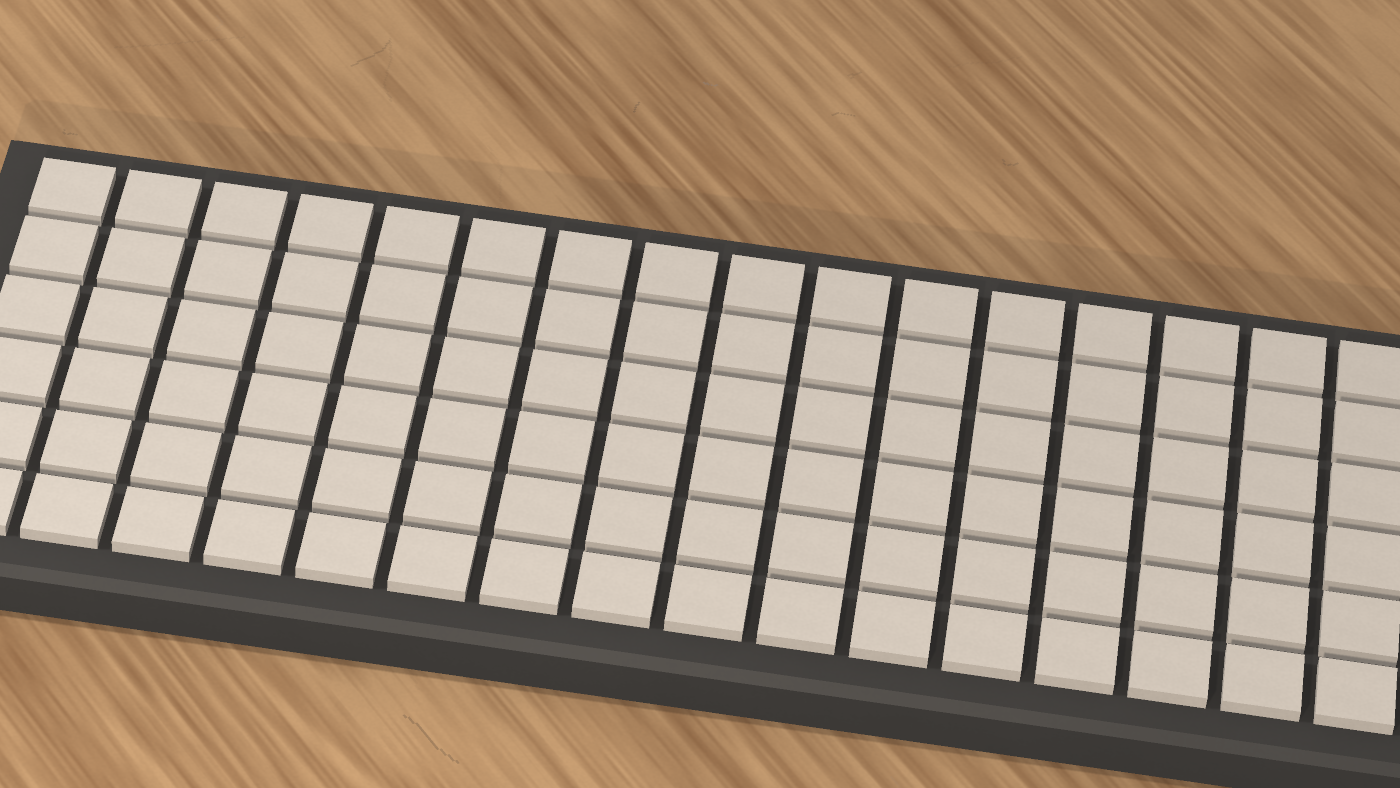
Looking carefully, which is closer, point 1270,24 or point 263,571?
point 263,571

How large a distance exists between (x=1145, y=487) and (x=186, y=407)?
202mm

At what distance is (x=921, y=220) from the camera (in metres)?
1.243

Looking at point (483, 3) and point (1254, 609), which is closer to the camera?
point (1254, 609)

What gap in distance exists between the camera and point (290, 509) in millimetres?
1145

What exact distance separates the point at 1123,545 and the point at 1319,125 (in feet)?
0.542

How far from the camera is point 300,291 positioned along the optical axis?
46.74 inches

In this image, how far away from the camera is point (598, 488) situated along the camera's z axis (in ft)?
3.777

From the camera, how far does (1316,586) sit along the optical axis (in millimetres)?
1150

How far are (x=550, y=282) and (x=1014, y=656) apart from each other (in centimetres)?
14.2

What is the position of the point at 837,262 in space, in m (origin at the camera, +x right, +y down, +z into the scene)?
(0.030, -0.029, 1.210)

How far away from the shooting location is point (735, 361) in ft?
3.876

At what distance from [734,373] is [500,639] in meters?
0.092

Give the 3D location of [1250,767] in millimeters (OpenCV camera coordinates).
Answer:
(111, 75, 1120)

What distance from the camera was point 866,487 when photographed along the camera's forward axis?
3.810ft

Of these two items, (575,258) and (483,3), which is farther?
(483,3)

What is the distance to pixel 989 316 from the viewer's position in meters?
1.197

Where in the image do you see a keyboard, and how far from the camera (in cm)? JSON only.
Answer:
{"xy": [699, 473], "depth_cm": 115.7}
